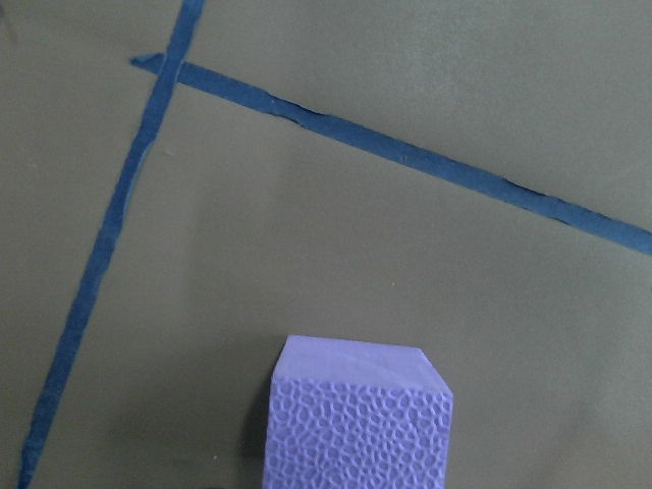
Operator: Estimate the distance between the camera and point (x=531, y=270).
Robot: 21.3 centimeters
Operator: How much is the distance from point (x=72, y=385) to point (x=12, y=418)?
Robot: 3.3 centimeters
Operator: Depth estimate for point (x=110, y=23), please.
Robot: 21.4 centimeters
Operator: how far away is point (x=531, y=270) from point (x=75, y=380)
Robot: 21.6 centimeters
Operator: What's the as-the-crow-flies distance from point (x=579, y=176) to point (x=416, y=354)?
Robot: 10.8 centimeters
Operator: At what distance from the camera does point (x=75, y=380) appear?
Robot: 21.9 centimeters
